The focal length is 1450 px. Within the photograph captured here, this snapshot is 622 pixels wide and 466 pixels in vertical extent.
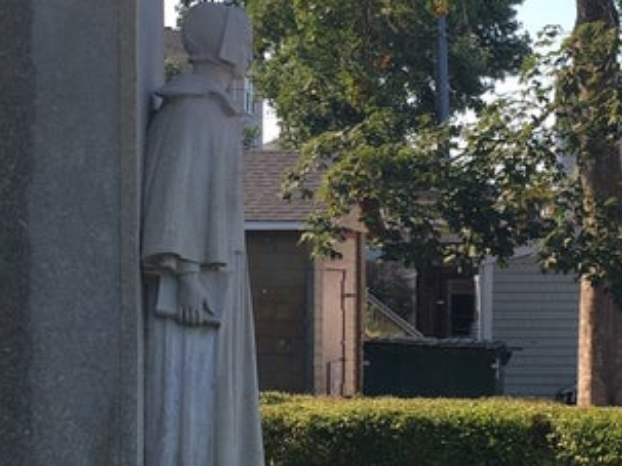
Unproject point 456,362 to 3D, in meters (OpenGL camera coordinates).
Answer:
(1.91, -1.71, -19.08)

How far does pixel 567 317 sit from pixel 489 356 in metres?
3.28

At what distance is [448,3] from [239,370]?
835 centimetres

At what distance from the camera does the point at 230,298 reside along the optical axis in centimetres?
487

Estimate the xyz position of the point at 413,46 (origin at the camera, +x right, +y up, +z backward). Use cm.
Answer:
(99, 182, -1408)

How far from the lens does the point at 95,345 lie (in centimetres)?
452

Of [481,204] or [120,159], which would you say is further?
[481,204]

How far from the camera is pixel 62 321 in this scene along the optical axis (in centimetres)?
450

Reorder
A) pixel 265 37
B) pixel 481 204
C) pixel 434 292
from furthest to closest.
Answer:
pixel 434 292
pixel 265 37
pixel 481 204

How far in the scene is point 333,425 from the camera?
944cm

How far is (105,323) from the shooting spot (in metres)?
4.53

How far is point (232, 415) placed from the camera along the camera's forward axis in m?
4.90

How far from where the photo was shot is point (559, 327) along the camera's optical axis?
21.8 meters

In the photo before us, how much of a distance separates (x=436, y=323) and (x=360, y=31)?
61.4 ft

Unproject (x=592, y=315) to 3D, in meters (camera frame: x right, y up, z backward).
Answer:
(2.54, -0.75, -12.99)

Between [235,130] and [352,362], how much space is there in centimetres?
1432

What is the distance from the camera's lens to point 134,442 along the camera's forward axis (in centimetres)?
456

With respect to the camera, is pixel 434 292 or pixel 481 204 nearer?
pixel 481 204

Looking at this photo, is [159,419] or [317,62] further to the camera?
[317,62]

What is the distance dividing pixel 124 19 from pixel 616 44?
7.71 m

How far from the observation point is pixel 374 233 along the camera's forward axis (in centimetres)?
1216

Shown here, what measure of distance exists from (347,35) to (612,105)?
2.86 meters

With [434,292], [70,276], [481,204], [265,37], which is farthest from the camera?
[434,292]
